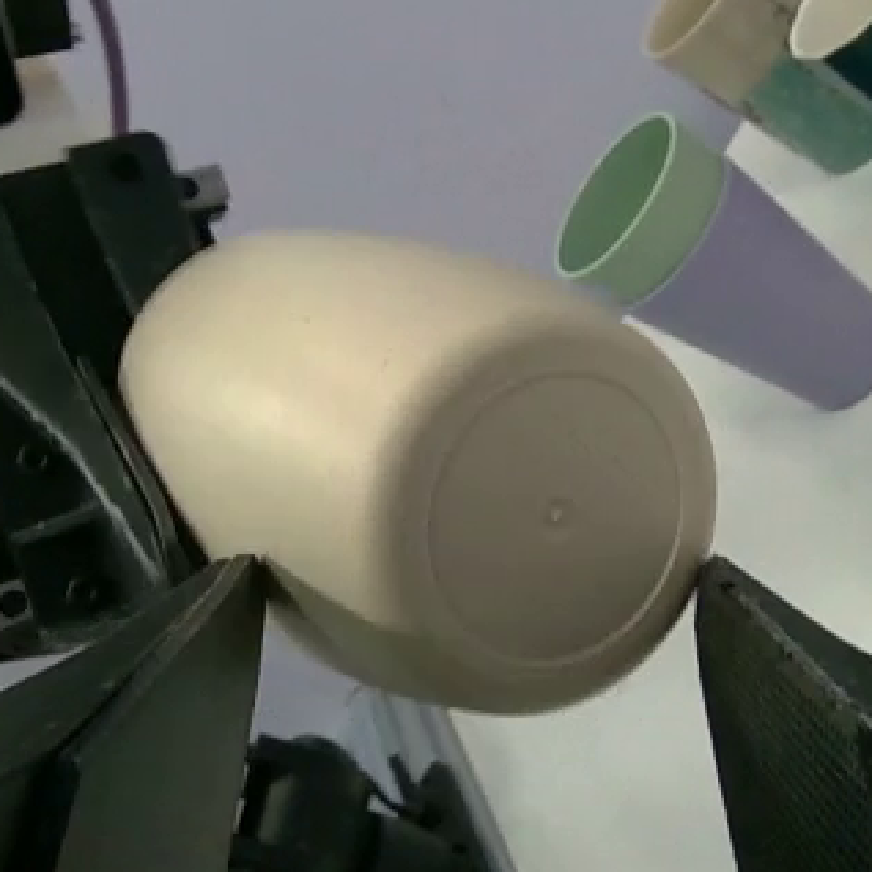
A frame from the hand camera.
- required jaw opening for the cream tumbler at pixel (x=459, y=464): 5.9 centimetres
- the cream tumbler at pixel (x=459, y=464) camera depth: 12.7 centimetres
